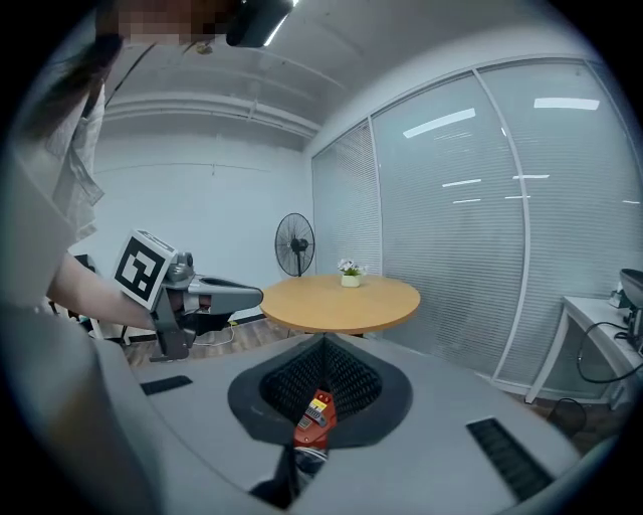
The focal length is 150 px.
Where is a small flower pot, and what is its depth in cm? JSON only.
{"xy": [349, 282], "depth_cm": 97.8}
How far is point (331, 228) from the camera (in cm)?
187.6
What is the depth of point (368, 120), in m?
1.219
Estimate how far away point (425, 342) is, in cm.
103.6
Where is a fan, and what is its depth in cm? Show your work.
Position in the image: (293, 238)
Endpoints: (274, 244), (314, 244)
Size in the image = 314 - 274 = 40 px
Real size ≈ 51.3 cm
Distance = focal length * real size / size in the image = 150 * 51.3 / 40 = 192.4 cm
